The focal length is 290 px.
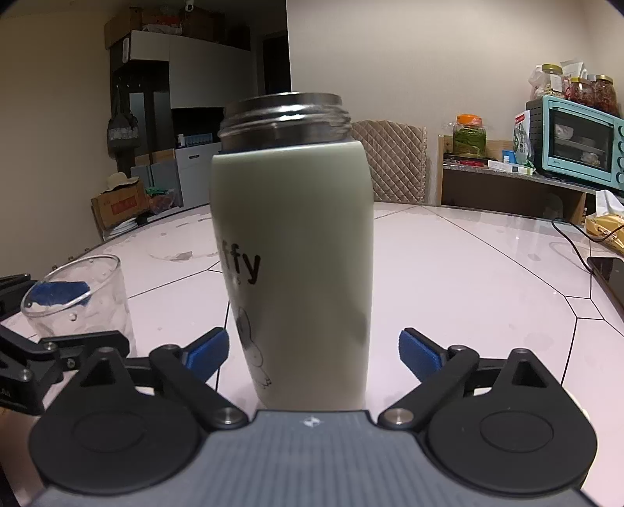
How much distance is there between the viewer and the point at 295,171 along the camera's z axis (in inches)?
3.26

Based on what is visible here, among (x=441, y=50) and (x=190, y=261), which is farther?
(x=441, y=50)

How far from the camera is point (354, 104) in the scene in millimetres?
1220

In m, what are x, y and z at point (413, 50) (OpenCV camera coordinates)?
(0.450, -0.961, 0.991)

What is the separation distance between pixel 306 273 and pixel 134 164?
2650 millimetres

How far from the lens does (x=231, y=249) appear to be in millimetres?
98

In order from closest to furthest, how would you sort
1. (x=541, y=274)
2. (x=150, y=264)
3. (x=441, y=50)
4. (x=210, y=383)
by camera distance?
1. (x=210, y=383)
2. (x=541, y=274)
3. (x=150, y=264)
4. (x=441, y=50)

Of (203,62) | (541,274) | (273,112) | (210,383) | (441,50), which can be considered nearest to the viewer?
(273,112)

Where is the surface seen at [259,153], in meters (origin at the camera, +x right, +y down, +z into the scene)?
(-0.016, -0.033, 0.082)

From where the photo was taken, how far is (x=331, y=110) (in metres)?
0.086

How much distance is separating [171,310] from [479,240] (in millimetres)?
418

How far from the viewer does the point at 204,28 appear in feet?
6.195

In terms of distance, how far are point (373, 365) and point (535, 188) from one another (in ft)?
4.082

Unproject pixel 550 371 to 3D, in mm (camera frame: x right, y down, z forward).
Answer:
(180, 81, 154)

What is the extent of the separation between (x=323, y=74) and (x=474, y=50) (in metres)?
0.736

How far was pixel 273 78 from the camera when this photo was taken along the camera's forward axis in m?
2.714

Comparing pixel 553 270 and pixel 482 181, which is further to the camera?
pixel 482 181

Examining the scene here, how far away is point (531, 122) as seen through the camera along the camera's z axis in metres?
0.760

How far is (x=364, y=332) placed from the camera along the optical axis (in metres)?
0.113

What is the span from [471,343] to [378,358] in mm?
78

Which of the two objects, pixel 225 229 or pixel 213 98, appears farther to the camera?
pixel 213 98

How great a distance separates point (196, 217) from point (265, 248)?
55.8 centimetres

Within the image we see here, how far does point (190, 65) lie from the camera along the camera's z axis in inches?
75.70
